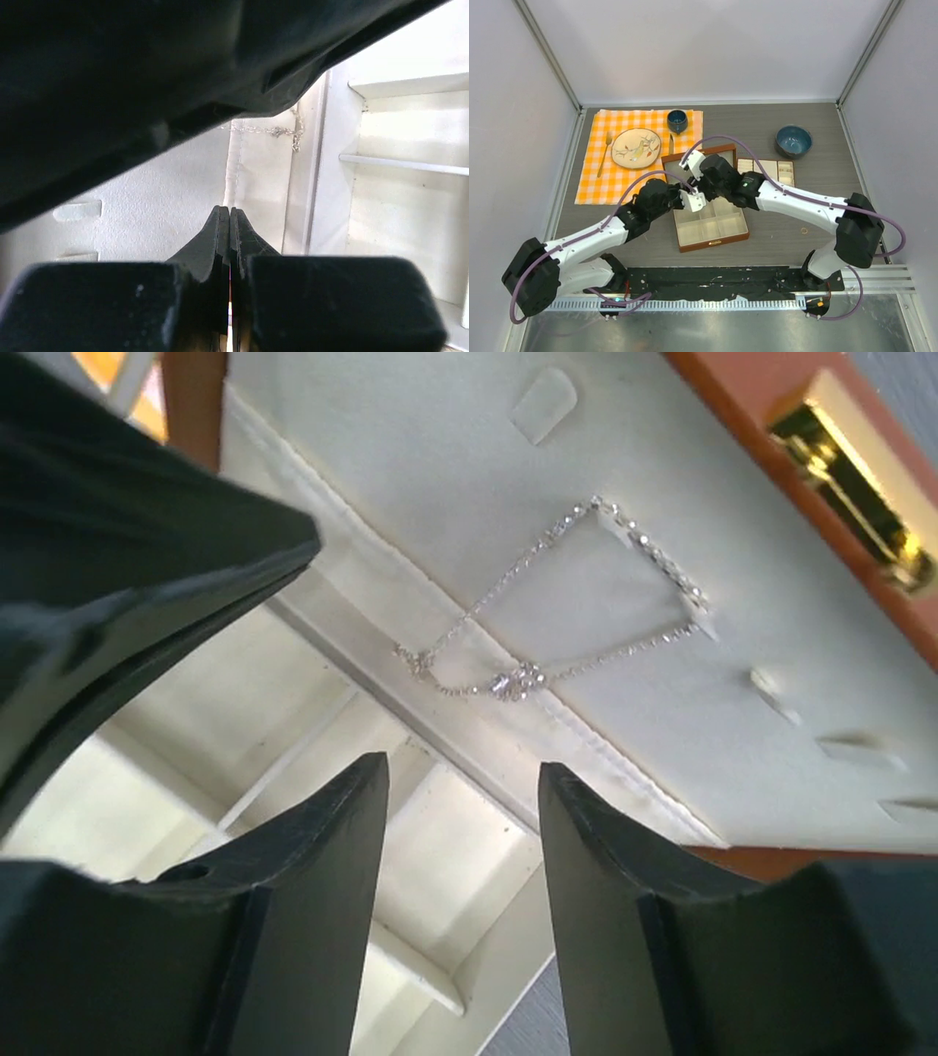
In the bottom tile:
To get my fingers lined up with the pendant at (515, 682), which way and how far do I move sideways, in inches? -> 0.7 inches right
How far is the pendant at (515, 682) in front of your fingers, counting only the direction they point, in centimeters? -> 5.1 centimeters
